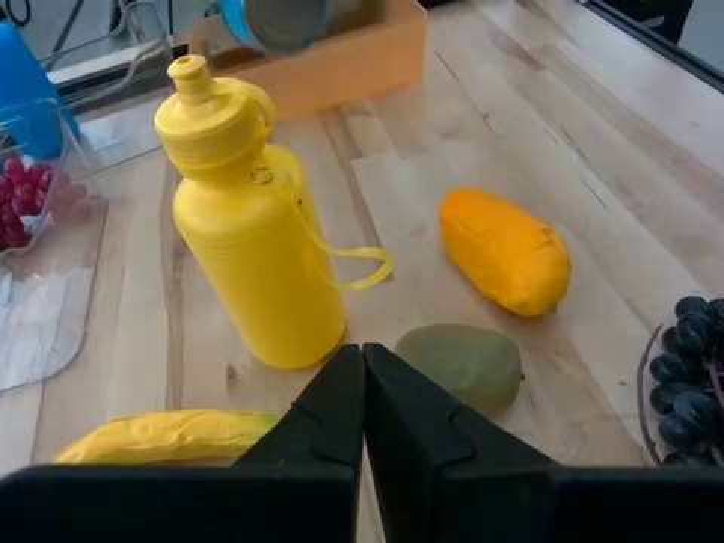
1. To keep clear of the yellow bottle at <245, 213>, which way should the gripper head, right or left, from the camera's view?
right
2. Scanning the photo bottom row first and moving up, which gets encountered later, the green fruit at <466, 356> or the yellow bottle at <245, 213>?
the yellow bottle
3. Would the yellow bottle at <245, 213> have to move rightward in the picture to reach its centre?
yes
